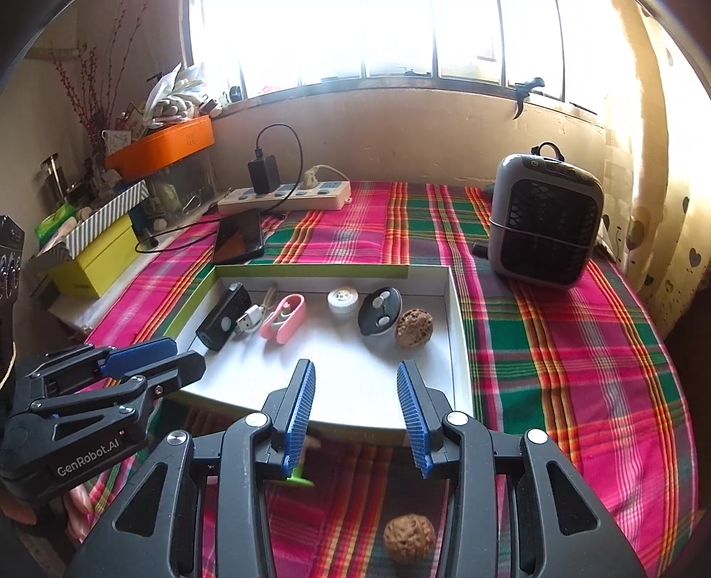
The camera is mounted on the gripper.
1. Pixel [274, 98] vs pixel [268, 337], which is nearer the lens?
pixel [268, 337]
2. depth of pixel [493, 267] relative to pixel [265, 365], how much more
5.6 cm
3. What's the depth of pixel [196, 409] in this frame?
17.8 cm
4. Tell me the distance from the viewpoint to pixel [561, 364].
17.8 cm
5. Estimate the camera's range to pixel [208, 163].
53.8 cm
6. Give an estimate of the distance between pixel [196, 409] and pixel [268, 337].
9.0 cm
